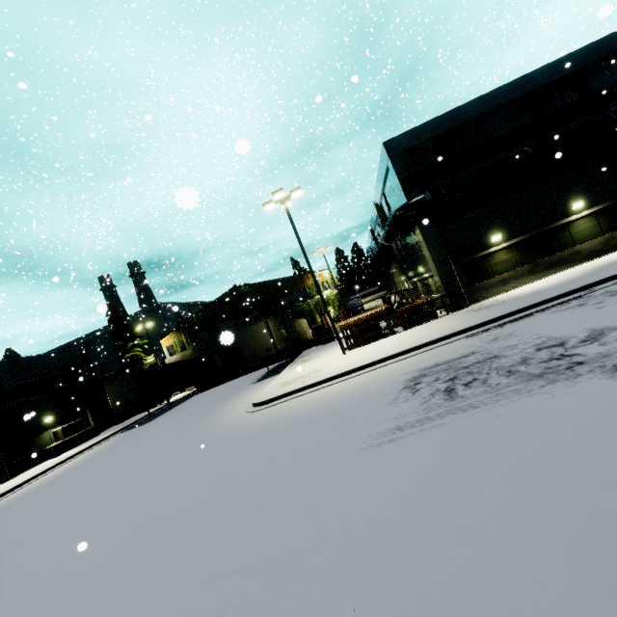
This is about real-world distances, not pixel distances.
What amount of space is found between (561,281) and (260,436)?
48.7 feet

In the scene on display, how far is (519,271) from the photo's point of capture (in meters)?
17.8

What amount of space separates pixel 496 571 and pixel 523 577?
24 cm

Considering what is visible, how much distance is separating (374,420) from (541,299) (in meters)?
9.19

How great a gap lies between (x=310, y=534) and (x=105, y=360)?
6845 cm

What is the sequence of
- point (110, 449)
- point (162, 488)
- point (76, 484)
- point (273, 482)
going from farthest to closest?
1. point (110, 449)
2. point (76, 484)
3. point (162, 488)
4. point (273, 482)

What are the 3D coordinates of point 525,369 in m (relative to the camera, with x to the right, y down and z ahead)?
(4.99, 1.40, 7.07)

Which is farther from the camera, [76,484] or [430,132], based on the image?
[430,132]

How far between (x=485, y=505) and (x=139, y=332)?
64.7m

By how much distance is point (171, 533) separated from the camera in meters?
6.05

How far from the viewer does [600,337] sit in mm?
7211

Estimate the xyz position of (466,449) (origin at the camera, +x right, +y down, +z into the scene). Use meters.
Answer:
(2.56, 2.29, 5.01)

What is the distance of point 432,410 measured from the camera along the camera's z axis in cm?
693

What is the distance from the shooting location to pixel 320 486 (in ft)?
18.4

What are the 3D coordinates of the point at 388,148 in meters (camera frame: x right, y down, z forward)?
(4.78, -9.59, 18.55)

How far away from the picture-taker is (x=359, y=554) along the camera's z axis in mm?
3766

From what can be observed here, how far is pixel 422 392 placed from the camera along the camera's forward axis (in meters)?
8.16

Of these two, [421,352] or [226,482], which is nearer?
[226,482]

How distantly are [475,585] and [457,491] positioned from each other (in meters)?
1.36

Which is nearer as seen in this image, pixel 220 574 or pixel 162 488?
pixel 220 574

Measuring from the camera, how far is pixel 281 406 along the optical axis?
41.8 feet

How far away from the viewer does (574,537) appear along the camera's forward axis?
298cm

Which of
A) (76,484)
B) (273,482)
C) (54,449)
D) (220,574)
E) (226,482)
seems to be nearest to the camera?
(220,574)
